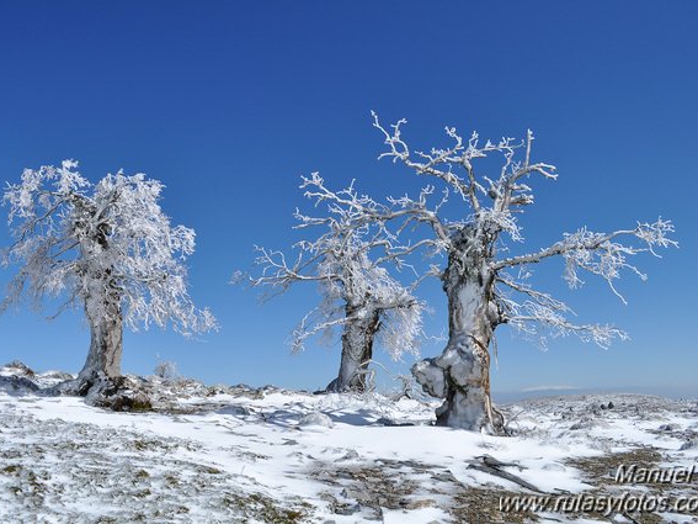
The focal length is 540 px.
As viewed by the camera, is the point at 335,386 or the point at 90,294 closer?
the point at 90,294

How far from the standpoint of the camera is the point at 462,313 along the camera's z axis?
12345 millimetres

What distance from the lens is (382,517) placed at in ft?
17.4

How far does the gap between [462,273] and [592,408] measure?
10221 mm

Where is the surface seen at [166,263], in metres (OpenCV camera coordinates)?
(-5.78, 0.04, 17.18)

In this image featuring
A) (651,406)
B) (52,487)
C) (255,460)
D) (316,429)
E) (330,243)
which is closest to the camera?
(52,487)

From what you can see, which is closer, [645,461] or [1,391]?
[645,461]

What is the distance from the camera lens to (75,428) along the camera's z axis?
316 inches

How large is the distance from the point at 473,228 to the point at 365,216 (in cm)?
259

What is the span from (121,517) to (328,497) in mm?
2259

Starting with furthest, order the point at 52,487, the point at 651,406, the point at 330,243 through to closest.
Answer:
the point at 651,406, the point at 330,243, the point at 52,487

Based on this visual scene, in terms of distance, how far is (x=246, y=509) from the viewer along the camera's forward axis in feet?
15.9

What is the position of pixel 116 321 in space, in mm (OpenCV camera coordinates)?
(-7074, 1798, 16444)

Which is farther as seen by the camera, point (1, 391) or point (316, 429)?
point (1, 391)

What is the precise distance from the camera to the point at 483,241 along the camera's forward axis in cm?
1263

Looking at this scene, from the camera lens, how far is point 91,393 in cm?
1340

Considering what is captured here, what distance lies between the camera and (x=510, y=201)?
1338 centimetres

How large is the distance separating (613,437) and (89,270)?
47.9ft

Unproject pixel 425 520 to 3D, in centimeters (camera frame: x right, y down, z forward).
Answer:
(76, 258, 543)

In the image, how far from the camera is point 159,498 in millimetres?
4819

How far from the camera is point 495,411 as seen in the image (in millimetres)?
12135

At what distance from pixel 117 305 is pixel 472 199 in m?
10.9

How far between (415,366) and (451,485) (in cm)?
531
